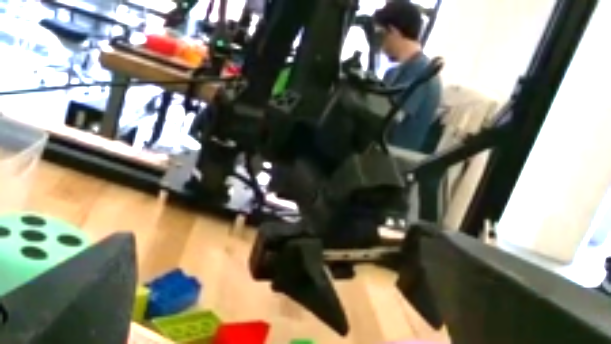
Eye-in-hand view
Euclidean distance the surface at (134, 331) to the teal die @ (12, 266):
112mm.
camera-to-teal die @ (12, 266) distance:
315mm.
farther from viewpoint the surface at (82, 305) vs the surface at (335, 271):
The surface at (335, 271).
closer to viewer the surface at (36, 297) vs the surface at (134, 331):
The surface at (36, 297).
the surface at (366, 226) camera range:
493mm.
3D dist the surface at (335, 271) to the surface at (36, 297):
432mm.
